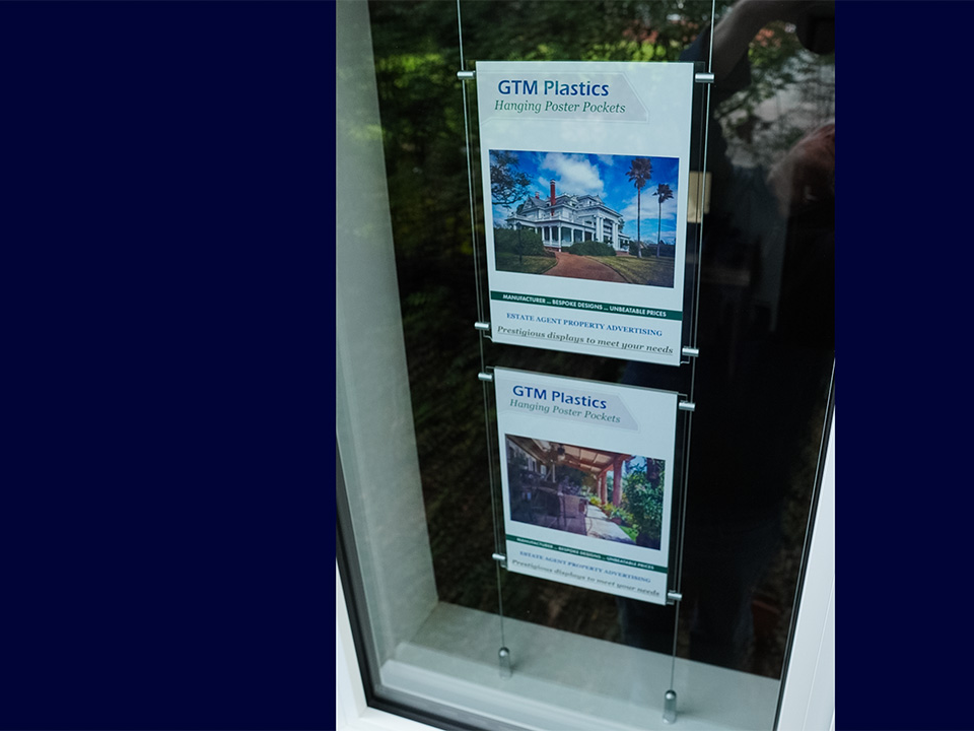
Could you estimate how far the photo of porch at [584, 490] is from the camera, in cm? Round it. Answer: 108 centimetres
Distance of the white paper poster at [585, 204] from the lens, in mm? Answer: 963 millimetres
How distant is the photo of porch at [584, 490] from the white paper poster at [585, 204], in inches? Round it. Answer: 13 inches
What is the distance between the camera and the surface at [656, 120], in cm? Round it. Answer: 92 centimetres
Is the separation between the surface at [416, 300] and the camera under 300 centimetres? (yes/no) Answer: yes
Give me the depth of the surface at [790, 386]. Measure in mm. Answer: 991 millimetres
